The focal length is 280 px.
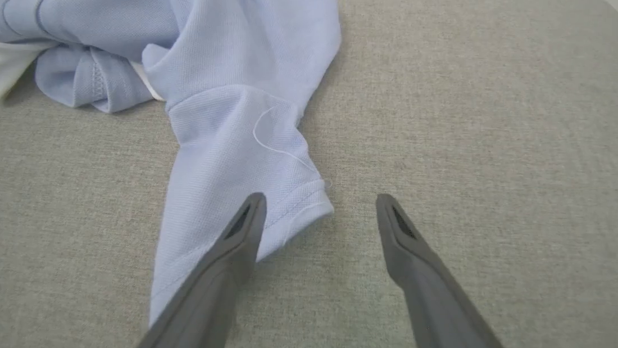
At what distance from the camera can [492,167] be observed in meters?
0.163

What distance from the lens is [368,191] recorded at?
0.159 meters

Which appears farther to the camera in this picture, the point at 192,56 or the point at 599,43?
the point at 599,43

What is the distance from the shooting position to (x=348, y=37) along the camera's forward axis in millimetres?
231

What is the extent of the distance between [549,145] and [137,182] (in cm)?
26.0

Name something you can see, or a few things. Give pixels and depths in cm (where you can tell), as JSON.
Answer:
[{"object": "sleeve", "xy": [233, 188], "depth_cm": 14.6}, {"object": "loose white thread", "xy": [285, 152]}]

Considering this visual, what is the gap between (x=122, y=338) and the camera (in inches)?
5.39

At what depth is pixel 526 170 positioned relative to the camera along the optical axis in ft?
0.529

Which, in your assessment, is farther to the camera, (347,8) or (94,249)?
(347,8)

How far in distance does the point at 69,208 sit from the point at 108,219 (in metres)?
0.026

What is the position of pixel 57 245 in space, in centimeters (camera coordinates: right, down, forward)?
(-14.1, 4.0, 15.6)

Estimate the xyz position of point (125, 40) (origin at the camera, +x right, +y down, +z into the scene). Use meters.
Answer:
(-0.113, -0.082, 0.176)

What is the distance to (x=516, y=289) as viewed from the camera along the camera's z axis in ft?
0.429

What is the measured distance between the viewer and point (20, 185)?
17.1 centimetres

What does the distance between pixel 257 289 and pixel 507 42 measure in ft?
0.901

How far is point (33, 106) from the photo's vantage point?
0.656ft

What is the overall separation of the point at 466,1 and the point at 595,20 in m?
0.134

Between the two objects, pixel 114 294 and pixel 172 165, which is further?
pixel 172 165
